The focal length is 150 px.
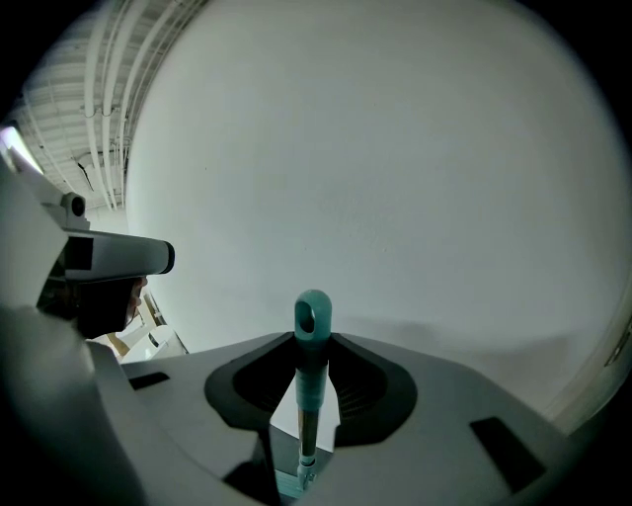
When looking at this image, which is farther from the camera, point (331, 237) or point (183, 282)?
point (183, 282)

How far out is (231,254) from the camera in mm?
192

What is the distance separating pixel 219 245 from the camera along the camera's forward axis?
0.199 meters

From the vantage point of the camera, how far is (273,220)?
149mm

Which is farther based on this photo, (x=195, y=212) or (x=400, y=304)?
(x=195, y=212)

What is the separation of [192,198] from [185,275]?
0.634ft

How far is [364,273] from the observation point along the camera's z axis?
0.403 feet

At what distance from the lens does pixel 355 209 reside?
113 millimetres

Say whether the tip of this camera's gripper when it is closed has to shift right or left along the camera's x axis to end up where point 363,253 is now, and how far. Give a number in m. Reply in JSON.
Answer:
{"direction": "right", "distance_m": 0.046}

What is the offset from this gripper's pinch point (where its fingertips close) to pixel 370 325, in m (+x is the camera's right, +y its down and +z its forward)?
(0.060, 0.016, 0.026)

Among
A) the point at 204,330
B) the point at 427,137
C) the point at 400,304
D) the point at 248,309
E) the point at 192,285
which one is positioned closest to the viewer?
the point at 427,137

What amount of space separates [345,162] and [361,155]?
1.4 cm

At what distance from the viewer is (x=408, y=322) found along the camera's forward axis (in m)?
0.116

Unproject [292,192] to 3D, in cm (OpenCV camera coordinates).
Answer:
(-2.2, -5.8, 13.1)

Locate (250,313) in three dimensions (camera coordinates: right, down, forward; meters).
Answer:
(-0.100, 0.090, 0.209)

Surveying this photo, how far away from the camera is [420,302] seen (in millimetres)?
108

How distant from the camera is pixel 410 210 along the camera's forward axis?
9.6 centimetres

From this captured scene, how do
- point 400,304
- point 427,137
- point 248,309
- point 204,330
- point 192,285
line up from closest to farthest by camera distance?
1. point 427,137
2. point 400,304
3. point 248,309
4. point 192,285
5. point 204,330

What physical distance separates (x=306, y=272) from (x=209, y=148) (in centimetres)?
22.8

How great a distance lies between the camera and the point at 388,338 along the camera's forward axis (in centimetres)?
12.8

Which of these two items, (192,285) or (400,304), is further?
(192,285)

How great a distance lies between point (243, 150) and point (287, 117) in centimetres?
6.5

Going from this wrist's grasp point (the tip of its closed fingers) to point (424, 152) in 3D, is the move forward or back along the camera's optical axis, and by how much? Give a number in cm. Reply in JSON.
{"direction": "back", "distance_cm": 2.6}

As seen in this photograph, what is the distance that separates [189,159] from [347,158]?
0.929ft

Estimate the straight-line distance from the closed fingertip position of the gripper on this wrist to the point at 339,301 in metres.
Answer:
0.045

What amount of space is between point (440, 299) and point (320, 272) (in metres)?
0.109

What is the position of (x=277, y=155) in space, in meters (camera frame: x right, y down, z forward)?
(-0.037, -0.096, 0.127)
